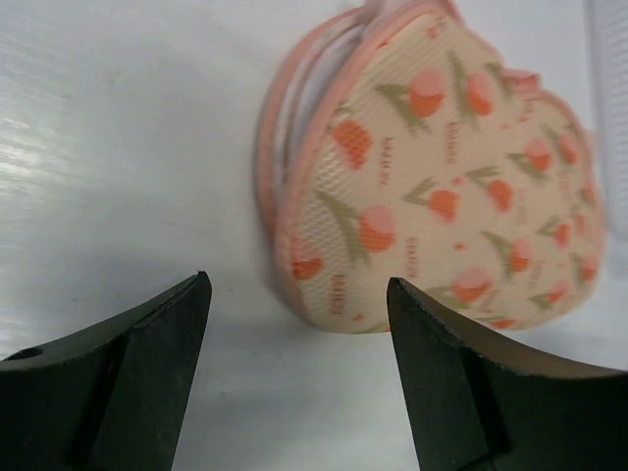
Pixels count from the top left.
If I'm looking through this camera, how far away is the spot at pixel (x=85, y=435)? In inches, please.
2.8 inches.
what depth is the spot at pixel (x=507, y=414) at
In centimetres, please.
6.0 centimetres.
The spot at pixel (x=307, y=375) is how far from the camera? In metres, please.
0.212 metres.
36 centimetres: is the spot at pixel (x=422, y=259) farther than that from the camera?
No.
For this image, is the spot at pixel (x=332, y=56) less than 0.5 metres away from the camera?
Yes.
